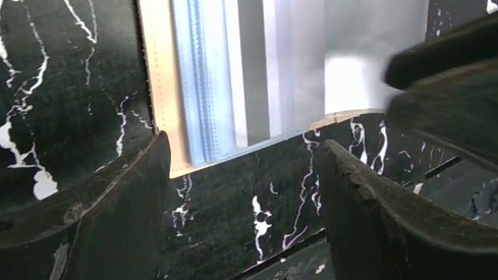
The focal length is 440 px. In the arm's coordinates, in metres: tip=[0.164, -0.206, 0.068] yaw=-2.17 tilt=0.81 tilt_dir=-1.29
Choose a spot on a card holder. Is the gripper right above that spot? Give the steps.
Card holder: pixel (152, 47)
Where the gripper would land: (180, 108)
Gap right in the image: about -0.009 m
Gap up in the image: about 0.026 m
Image right, in the arm's axes = (cos(yaw), sin(yaw)) = (cos(-2.17), sin(-2.17)) = (-0.564, -0.826)
Image up, in the arm's axes = (-sin(yaw), cos(yaw)) = (0.826, -0.564)
Move = gap right * image right + gap up * image up = -0.009 * (-0.564, -0.826) + 0.026 * (0.826, -0.564) = (0.027, -0.007) m
Target = tip + move = (0.164, -0.206) + (0.027, -0.007) = (0.191, -0.213) m
Length of the move = sqrt(0.027^2 + (-0.007)^2) = 0.028 m
Lined up (within 0.02 m)? 0.028 >= 0.02, so no
